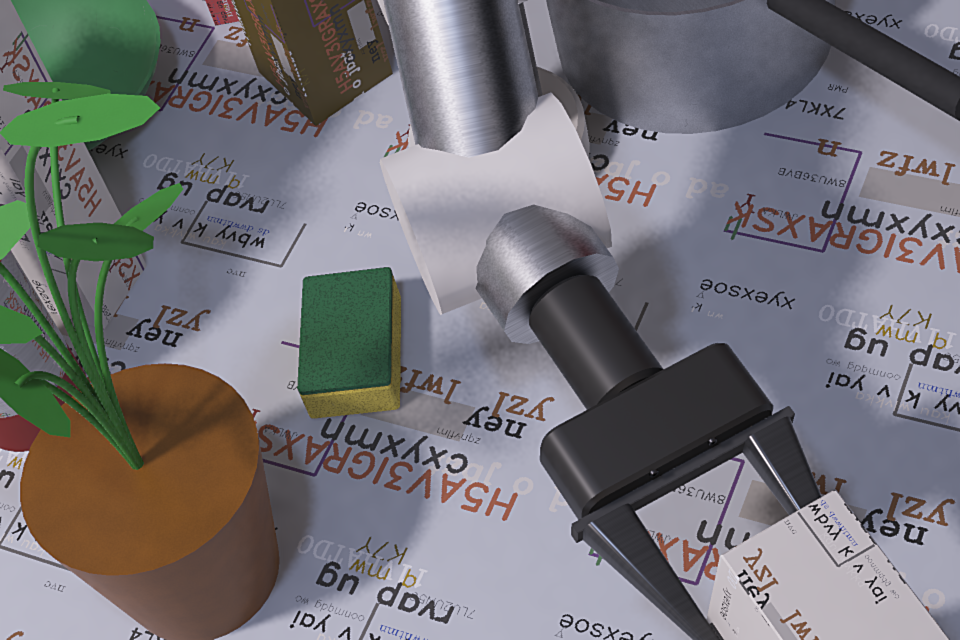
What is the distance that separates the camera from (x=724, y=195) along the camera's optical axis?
1.218m

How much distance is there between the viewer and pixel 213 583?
1025 mm

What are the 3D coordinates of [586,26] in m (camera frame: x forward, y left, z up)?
(1.207, -0.069, 0.190)

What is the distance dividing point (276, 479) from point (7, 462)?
7.15 inches

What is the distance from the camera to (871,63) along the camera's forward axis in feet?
3.605

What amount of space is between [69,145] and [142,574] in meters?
0.305

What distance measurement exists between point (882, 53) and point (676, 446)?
0.315 metres

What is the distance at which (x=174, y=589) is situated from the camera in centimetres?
100.9

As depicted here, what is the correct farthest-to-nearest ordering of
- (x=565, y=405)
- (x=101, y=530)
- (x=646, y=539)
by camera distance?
1. (x=565, y=405)
2. (x=101, y=530)
3. (x=646, y=539)

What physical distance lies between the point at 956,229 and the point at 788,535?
411 millimetres

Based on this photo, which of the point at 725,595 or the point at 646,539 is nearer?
the point at 725,595

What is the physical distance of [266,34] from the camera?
127.7cm

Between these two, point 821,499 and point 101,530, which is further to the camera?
point 101,530

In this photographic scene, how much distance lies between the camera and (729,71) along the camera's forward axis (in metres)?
1.206

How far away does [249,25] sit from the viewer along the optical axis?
1.299 meters

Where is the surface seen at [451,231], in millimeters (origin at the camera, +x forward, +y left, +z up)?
(962, 15, 46)

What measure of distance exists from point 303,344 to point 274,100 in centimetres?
25.0

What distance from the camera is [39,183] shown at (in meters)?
1.135

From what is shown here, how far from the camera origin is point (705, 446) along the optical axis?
919 millimetres

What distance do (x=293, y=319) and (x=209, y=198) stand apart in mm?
131

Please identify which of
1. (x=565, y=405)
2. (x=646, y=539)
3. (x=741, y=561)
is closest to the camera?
(x=741, y=561)

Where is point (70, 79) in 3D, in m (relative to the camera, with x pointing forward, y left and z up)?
(1.382, 0.303, 0.178)
